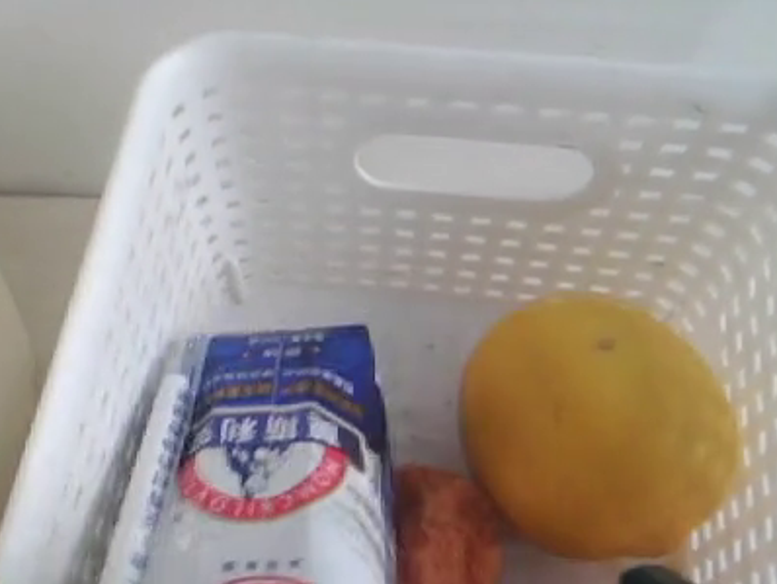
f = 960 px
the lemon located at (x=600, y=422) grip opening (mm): 53
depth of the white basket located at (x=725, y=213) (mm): 216
